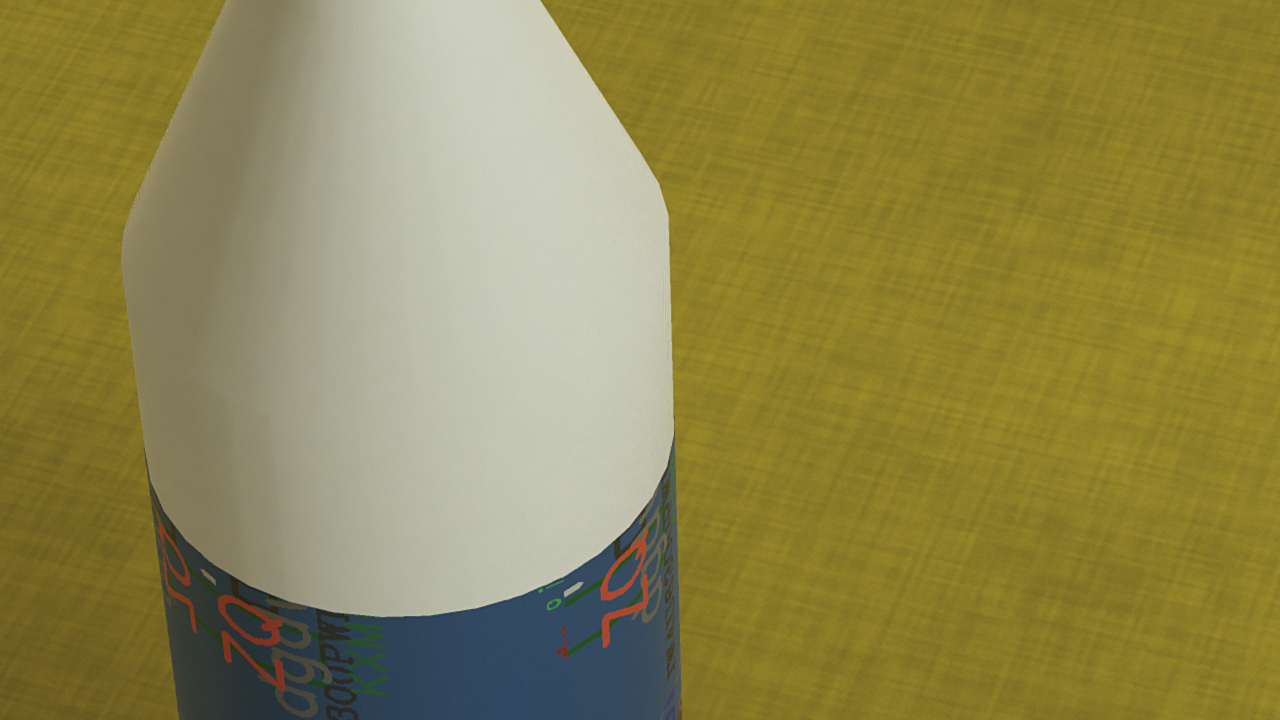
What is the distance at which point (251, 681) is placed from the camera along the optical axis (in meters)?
0.70

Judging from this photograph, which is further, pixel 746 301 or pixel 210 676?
pixel 746 301

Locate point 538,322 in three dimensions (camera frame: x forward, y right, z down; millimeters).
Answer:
(656, -14, -5)

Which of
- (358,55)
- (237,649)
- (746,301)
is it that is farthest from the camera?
(746,301)

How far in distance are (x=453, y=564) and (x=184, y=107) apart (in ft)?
0.24

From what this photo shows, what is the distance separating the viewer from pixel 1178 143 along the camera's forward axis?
3.205ft

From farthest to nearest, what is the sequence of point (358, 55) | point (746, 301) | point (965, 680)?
point (746, 301) → point (965, 680) → point (358, 55)

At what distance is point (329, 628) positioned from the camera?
0.68 metres

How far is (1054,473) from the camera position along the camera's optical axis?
910 millimetres

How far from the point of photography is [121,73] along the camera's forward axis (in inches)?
39.38

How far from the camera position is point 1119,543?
0.90 metres

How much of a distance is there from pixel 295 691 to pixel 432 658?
23 millimetres

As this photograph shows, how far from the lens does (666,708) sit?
730 millimetres

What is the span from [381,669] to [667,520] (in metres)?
0.05

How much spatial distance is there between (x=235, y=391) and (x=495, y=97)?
54mm

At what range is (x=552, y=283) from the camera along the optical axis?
2.154 ft

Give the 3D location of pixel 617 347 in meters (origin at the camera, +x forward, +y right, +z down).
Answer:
(0.666, -0.003, -0.002)

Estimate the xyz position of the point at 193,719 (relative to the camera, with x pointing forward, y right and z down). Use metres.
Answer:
(0.723, -0.066, 0.053)

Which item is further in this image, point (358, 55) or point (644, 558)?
point (644, 558)

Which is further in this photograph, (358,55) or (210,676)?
(210,676)

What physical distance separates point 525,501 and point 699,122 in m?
0.32

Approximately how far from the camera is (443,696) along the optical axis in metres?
0.69

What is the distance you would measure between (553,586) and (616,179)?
59 millimetres
